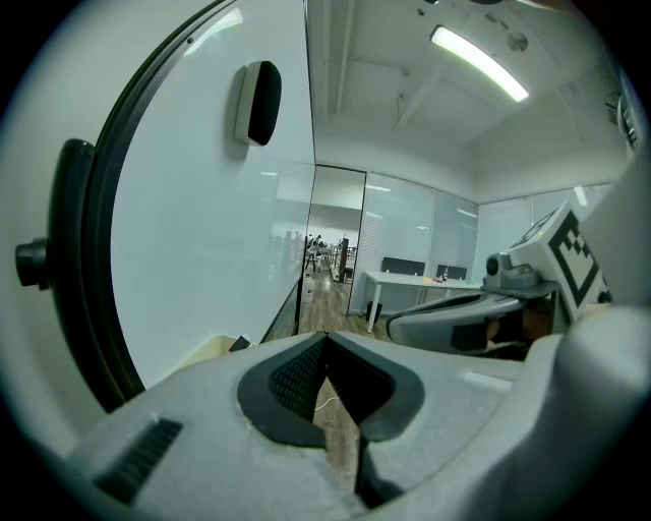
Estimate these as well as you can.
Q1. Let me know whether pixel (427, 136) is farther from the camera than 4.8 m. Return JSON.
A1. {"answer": false}

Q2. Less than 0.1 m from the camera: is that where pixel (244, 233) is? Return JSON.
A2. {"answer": false}

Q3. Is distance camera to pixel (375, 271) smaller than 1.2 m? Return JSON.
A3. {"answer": false}

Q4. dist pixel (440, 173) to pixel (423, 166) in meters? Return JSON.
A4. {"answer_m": 0.39}

